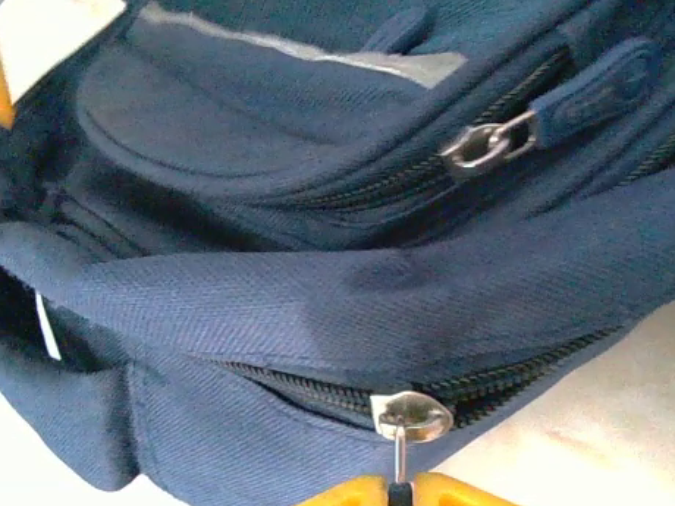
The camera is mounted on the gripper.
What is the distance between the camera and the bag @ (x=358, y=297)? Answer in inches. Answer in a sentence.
Relative to the camera, the bag @ (x=358, y=297) sits at a depth of 3.7 in.
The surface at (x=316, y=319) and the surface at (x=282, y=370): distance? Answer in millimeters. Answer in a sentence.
The real-world distance between the surface at (x=316, y=319) and the surface at (x=282, y=370) is approximately 15 mm.
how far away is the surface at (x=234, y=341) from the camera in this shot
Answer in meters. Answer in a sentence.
Seen from the camera, the surface at (x=234, y=341) lies at a depth of 0.103 m.
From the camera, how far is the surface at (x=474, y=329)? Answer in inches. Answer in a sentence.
In camera coordinates, the surface at (x=474, y=329) has a depth of 3.7 in.
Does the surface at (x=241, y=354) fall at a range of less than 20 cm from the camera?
Yep
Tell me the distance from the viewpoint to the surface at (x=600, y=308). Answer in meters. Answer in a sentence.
From the viewpoint of this photo, the surface at (x=600, y=308) is 0.094 m away.
